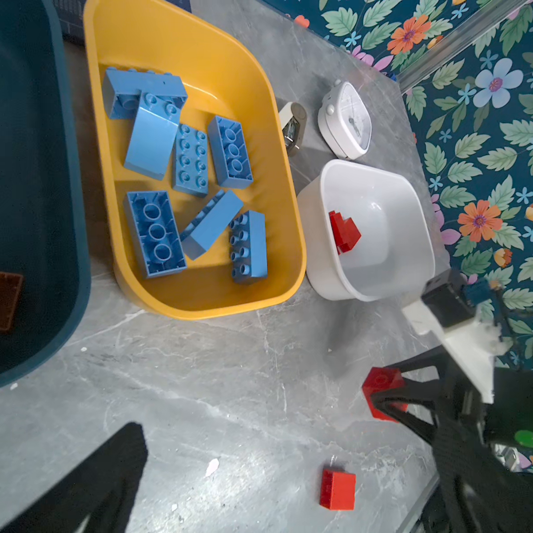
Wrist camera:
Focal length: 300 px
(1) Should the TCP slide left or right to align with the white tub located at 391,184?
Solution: Right.
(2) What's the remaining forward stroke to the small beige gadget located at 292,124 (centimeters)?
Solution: 36.8 cm.
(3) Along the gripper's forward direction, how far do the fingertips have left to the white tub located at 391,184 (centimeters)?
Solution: 40.9 cm.
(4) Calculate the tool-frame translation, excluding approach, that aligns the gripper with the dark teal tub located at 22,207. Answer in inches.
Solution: Left by 7.5 in, up by 1.2 in.
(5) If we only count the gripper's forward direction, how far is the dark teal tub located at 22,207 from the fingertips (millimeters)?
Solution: 139 mm.
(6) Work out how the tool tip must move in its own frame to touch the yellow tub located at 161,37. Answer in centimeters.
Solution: Left by 12.2 cm, up by 14.0 cm, forward by 25.9 cm.
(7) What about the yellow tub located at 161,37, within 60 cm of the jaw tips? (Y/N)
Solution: Y.
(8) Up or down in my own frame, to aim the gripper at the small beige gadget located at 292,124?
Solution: Up.
